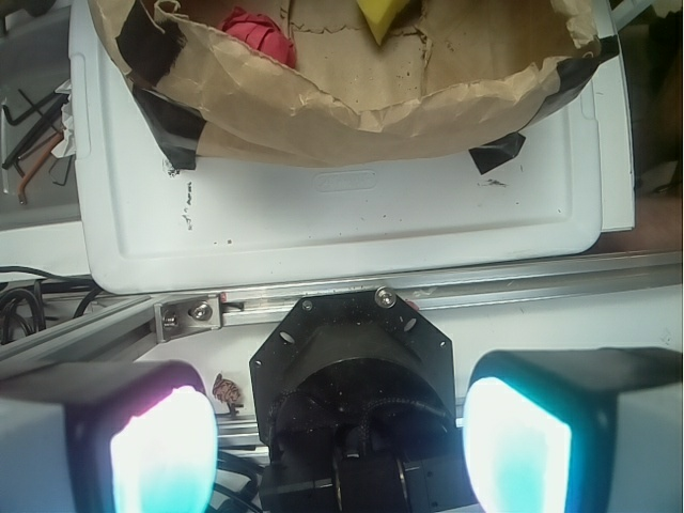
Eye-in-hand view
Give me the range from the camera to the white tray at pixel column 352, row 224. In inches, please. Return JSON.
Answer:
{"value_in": 10.1}
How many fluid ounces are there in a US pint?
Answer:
There are 16 US fluid ounces in a US pint.
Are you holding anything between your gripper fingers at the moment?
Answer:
No, I'm not holding anything between my fingers.
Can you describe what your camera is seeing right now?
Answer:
I'm looking down at a white plastic lid or bin with a brown paper container on it, held with black tape and holding a crumpled red item and something yellow. Below it are metal rails and a black mounting plate, with my two glowing gripper fingers at the bottom. Some tools lie in a grey area on the left, near a bundle of dark cables.
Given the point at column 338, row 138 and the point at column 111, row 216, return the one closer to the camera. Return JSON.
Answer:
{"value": "point at column 338, row 138"}
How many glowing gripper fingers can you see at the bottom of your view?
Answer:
Two glowing fingers.
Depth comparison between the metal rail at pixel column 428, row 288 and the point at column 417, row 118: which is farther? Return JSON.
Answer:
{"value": "metal rail at pixel column 428, row 288"}
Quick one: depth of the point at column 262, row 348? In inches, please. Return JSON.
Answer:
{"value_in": 9.7}
